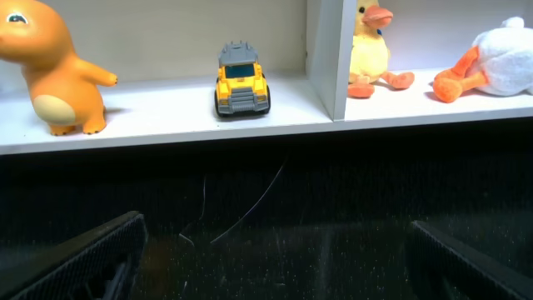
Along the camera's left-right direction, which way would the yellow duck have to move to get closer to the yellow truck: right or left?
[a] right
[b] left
b
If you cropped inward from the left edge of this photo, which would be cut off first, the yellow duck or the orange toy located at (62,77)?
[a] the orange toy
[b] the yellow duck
a
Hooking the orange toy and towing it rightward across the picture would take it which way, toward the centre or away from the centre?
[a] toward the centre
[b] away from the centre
a
